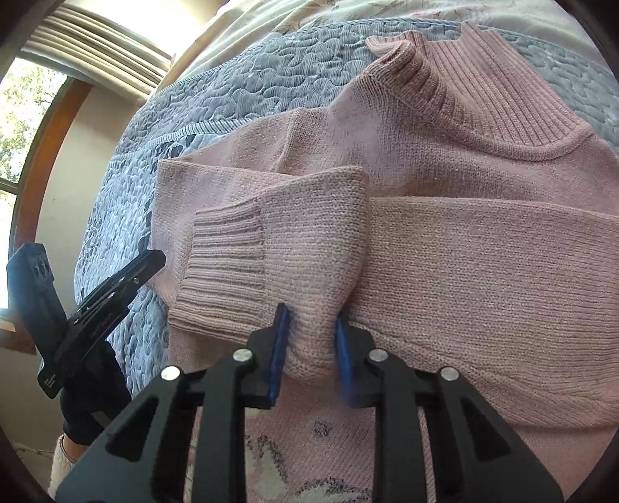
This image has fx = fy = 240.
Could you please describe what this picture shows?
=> A gripper with blue-lined black jaws is at the folded sleeve of a pink knitted sweater laid on a bed with a light blue quilted cover, while another black gripper device is visible on the left near a window.
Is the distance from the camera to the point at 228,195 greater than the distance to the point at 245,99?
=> no
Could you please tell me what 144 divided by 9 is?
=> 144 divided by 9 is 16.
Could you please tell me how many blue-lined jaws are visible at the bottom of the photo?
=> Two jaws
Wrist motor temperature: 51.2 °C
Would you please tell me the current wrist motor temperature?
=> The wrist motor temperature is 51.2 °C.
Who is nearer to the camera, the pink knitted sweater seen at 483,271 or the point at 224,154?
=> pink knitted sweater seen at 483,271
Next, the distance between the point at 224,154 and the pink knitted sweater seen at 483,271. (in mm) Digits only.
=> 225
